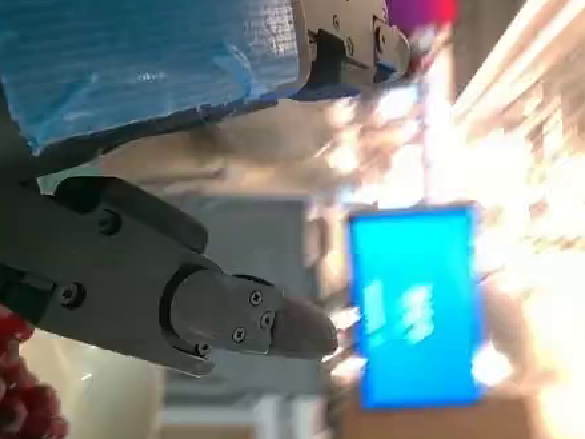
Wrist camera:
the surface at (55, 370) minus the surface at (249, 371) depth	-0.673 meters
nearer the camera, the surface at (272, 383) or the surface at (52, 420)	The surface at (52, 420)
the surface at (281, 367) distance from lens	1.020 meters
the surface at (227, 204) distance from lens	1.167 meters
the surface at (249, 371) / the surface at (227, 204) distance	0.362 meters
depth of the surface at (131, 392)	0.387 meters
